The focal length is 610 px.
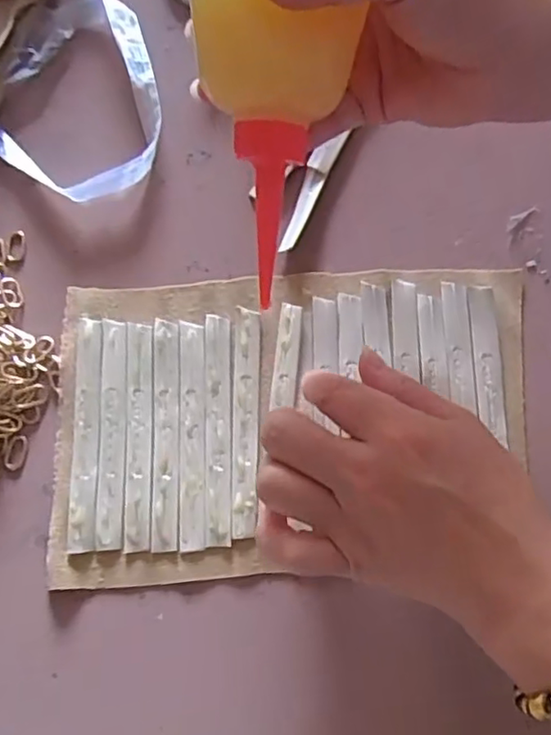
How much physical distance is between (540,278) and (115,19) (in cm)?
28.2

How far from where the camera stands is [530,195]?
1.046 ft

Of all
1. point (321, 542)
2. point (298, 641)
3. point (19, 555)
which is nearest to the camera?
point (321, 542)

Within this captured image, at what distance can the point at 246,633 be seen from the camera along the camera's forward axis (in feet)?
0.959

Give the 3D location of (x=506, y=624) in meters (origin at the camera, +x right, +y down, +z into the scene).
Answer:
(0.090, 0.099, 0.224)

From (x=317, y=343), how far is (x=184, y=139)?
5.55 inches

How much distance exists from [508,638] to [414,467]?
0.246 ft

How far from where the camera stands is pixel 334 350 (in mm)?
314

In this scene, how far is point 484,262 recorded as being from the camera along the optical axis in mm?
313

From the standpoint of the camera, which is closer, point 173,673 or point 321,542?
point 321,542

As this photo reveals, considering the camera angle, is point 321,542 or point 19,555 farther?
point 19,555

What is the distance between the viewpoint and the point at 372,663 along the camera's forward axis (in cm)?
27.6

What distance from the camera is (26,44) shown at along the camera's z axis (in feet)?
1.236

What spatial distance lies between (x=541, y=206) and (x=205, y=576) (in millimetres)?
257

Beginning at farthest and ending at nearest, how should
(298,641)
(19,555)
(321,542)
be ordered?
(19,555) > (298,641) > (321,542)

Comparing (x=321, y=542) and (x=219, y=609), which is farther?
(x=219, y=609)

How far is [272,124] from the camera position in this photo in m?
0.244

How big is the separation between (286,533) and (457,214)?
0.626 ft

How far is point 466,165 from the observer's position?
0.327 meters

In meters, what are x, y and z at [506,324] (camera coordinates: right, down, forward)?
(0.121, -0.022, 0.304)

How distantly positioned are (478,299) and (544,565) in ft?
0.451

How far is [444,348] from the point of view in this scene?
0.995 ft

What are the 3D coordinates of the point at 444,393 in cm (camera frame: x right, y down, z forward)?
(8.7, 1.4, 30.0)
